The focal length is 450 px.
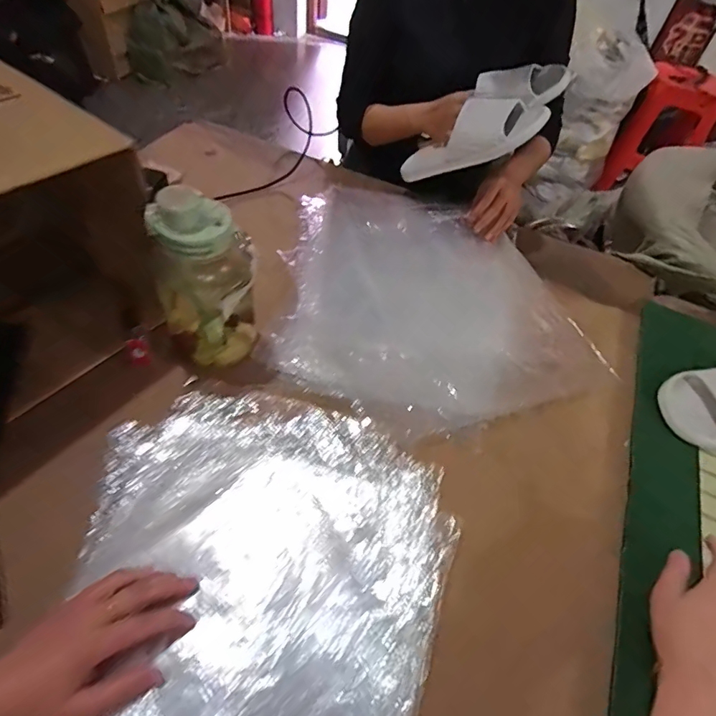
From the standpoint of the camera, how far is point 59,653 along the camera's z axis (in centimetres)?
34.1

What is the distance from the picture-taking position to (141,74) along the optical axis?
92.75 inches

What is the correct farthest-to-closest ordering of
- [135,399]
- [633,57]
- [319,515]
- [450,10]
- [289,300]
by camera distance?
1. [633,57]
2. [450,10]
3. [289,300]
4. [135,399]
5. [319,515]

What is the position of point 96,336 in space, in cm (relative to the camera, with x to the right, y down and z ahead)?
(-31.6, -2.6, 54.6)

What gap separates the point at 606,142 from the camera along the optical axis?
80.80 inches

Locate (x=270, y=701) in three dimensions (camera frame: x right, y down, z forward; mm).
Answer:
(-72, 285, 375)

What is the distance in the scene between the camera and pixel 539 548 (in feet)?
1.59

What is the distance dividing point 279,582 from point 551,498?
0.32m

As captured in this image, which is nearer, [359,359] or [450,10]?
[359,359]

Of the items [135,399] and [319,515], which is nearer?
[319,515]

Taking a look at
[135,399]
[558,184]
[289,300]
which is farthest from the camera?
[558,184]

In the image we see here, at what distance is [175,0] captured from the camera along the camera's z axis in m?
2.11

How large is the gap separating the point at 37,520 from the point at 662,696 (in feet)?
2.00

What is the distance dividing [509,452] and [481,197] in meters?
0.46

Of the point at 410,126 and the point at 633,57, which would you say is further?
the point at 633,57

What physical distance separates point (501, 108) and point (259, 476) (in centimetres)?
64.4

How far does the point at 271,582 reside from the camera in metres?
0.43

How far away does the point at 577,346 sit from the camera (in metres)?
0.68

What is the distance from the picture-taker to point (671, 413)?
1.989 feet

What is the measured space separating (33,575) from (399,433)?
44.9 cm

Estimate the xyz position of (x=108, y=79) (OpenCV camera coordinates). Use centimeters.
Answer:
(-120.9, -134.8, 219.1)

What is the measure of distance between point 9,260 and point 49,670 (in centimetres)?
58.0

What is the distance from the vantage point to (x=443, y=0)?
0.78 meters
